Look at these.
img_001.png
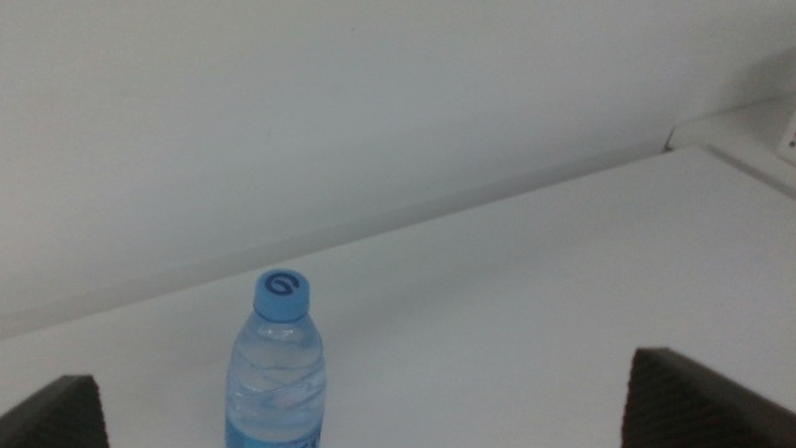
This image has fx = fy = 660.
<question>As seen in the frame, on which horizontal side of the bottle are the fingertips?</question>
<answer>Right.</answer>
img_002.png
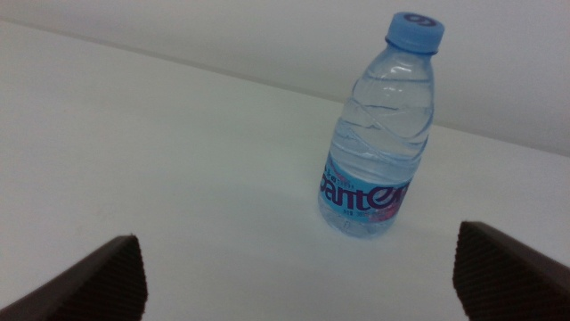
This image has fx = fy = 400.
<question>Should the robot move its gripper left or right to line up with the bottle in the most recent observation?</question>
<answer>Right.</answer>
